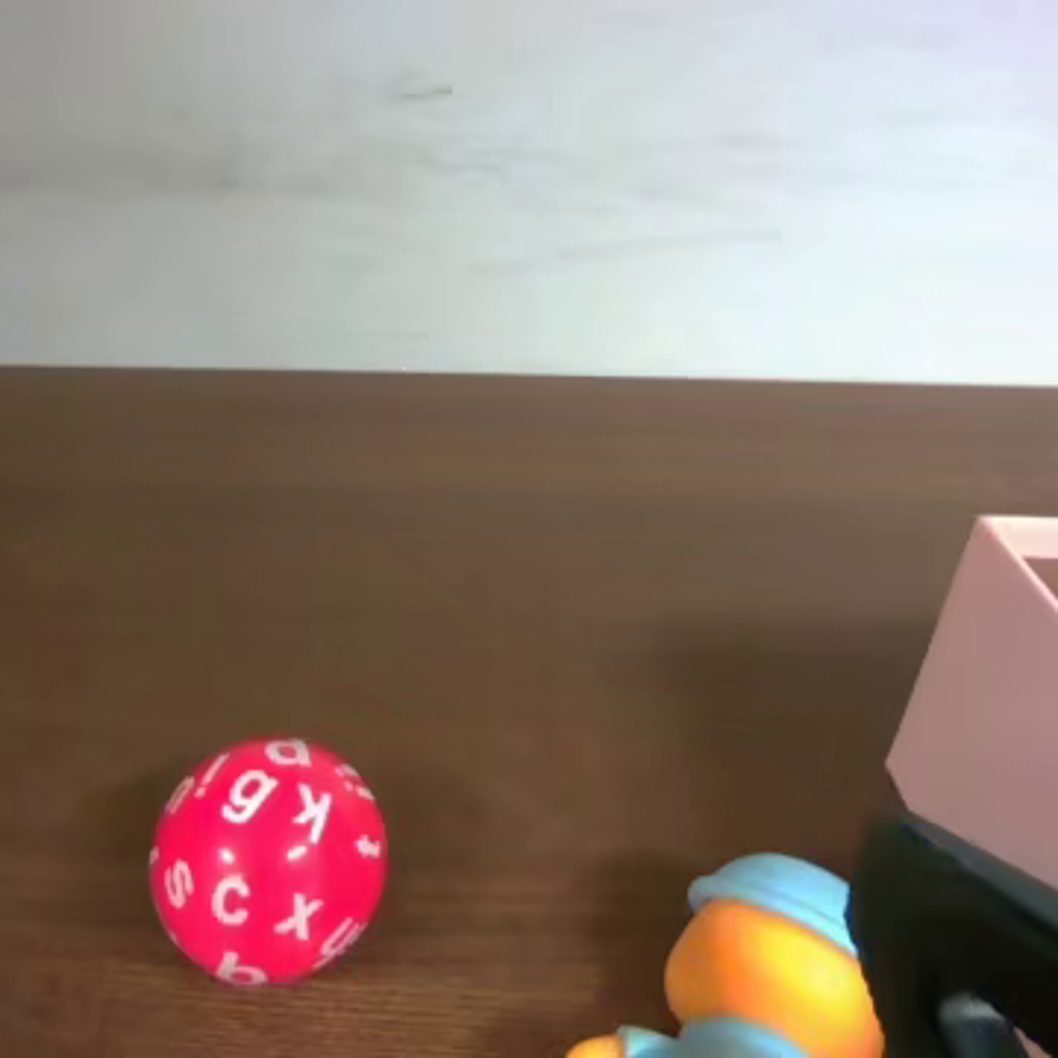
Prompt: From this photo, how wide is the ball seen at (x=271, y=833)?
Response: 61 mm

